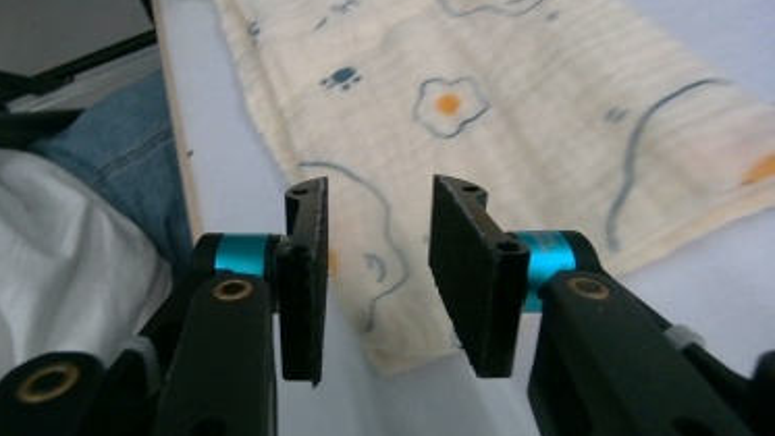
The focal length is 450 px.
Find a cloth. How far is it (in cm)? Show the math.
Location: (464, 65)
Endpoints: (286, 172), (636, 15)
Size in pixels = √((636 - 286)² + (172 - 15)²) = 384 px
True size ≈ 15.3 cm
Depth = focal length · true size / size in pixels = 450 · 15.3 / 384 = 17.9 cm
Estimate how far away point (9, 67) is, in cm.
142.6
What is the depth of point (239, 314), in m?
0.06
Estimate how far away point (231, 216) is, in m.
0.18
